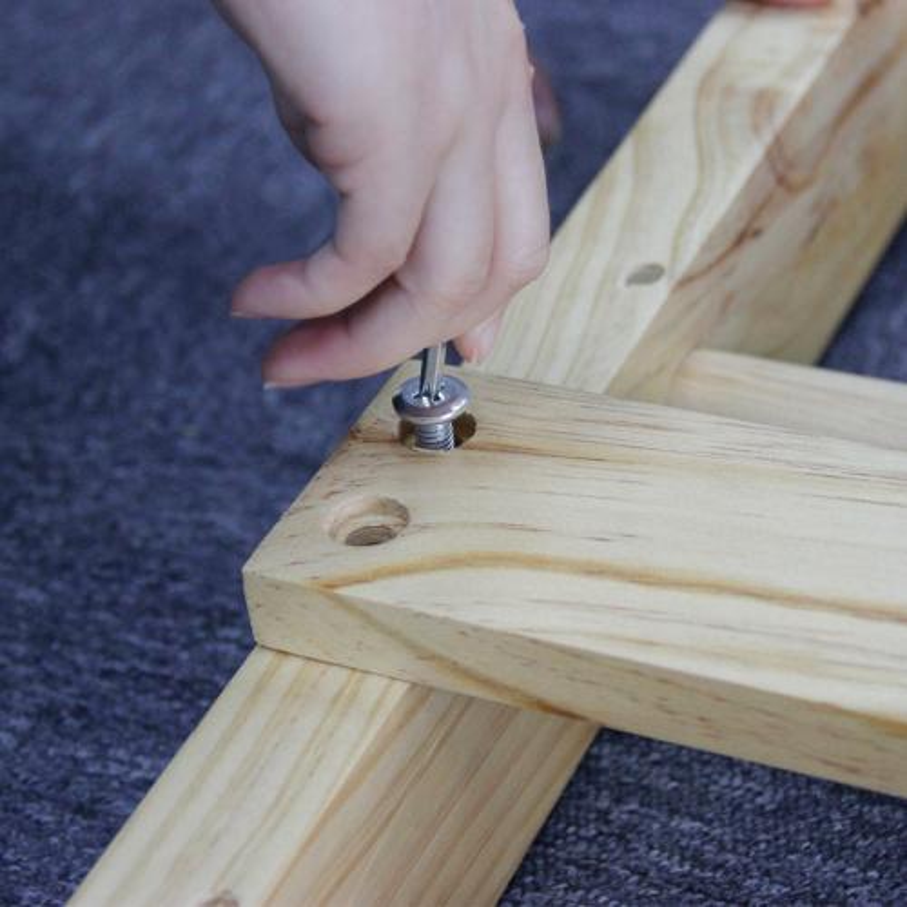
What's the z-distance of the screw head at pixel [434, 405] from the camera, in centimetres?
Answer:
37.7 centimetres
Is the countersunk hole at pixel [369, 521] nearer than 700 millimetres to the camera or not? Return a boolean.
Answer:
True
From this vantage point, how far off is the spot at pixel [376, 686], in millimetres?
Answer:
364 millimetres
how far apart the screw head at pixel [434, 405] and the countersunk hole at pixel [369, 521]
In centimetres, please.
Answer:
2.6 centimetres
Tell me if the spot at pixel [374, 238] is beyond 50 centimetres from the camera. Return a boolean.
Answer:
False
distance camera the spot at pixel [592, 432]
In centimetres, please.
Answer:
38.0 centimetres
